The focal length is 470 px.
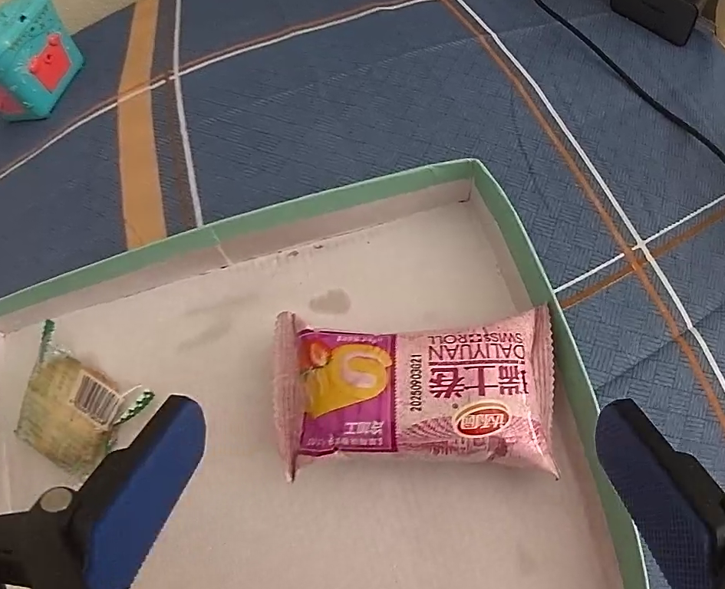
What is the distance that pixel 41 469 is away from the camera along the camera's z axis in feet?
0.632

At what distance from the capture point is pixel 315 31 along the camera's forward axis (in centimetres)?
27.9

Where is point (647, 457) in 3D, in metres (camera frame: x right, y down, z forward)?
(0.054, 0.033, 0.075)

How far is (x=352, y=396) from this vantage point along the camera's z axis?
0.155 m

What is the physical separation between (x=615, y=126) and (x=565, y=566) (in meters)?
0.226

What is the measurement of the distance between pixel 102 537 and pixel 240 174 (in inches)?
8.14

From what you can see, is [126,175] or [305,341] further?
[126,175]

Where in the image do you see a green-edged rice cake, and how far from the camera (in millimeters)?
[70, 407], 181 millimeters

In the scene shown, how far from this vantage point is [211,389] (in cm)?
20.0

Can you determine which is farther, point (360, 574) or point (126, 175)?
point (126, 175)

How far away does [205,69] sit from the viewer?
0.277 metres

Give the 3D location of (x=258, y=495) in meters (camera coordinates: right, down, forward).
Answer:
(-0.044, 0.083, 0.180)

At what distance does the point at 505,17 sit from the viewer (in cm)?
26.8

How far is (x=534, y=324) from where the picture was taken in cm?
16.6

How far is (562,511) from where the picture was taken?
16.1 centimetres

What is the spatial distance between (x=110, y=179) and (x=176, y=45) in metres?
0.122

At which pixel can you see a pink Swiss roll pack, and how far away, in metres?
[419, 399], 0.152 metres

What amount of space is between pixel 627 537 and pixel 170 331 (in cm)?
21.1

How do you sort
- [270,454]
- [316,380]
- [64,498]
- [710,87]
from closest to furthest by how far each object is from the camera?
[64,498] < [316,380] < [270,454] < [710,87]
